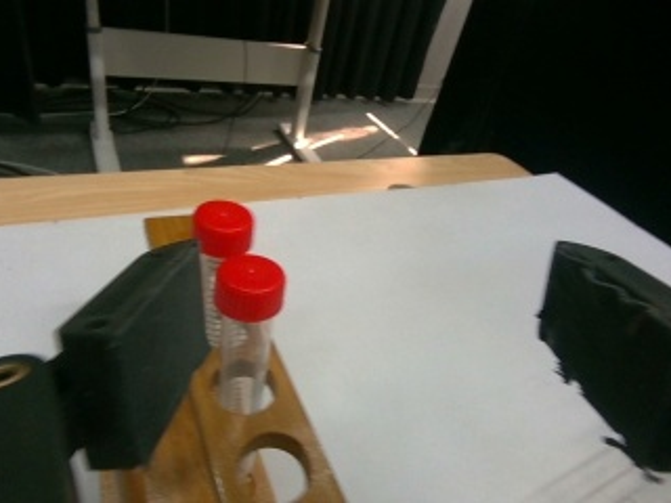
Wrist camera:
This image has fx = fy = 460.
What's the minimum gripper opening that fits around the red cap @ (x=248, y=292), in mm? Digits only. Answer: 19
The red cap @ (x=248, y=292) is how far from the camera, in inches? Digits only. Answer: 5
